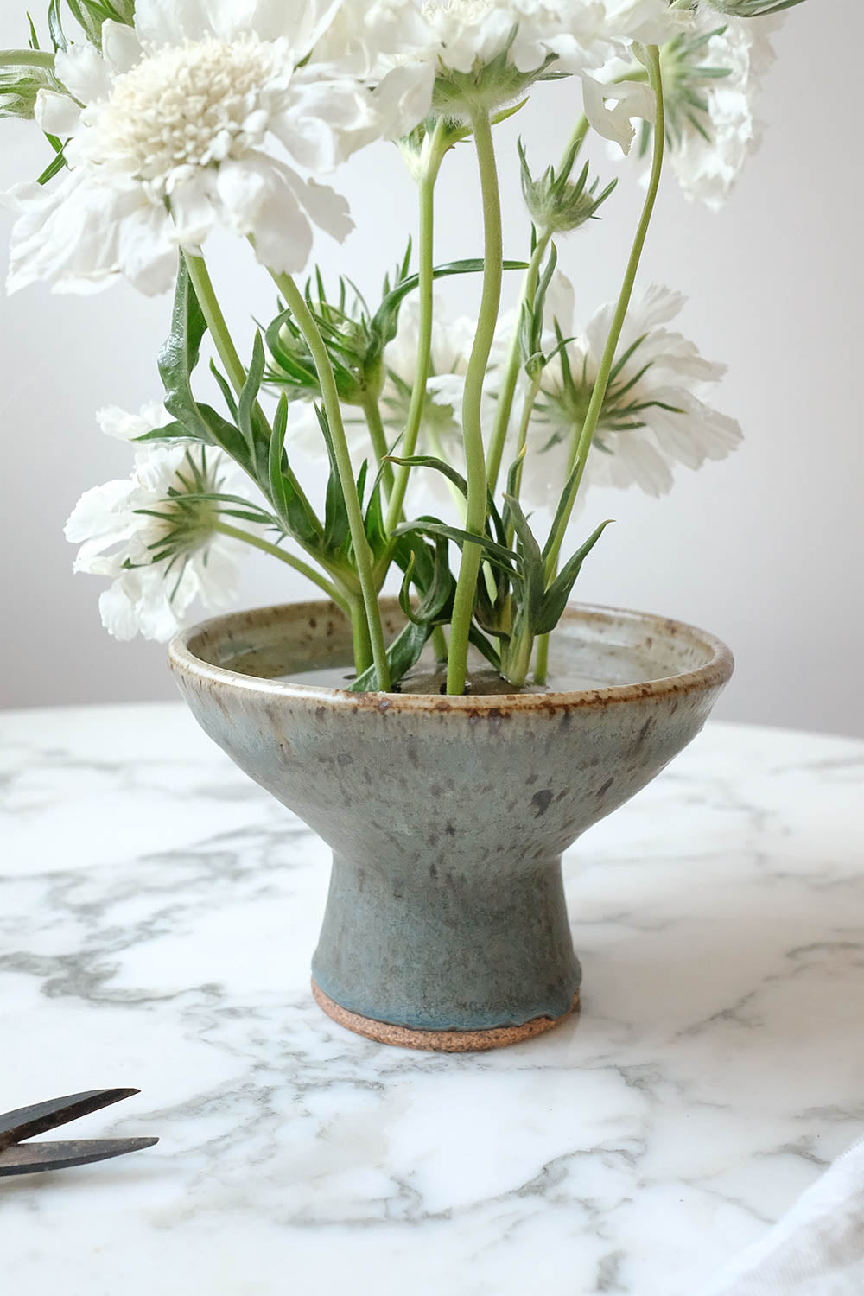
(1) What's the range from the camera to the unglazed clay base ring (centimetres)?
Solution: 57.1
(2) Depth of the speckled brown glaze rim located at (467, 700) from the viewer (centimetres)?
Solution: 51.0
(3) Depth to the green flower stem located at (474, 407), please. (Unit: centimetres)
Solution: 53.2
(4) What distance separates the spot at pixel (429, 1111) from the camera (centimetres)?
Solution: 53.8
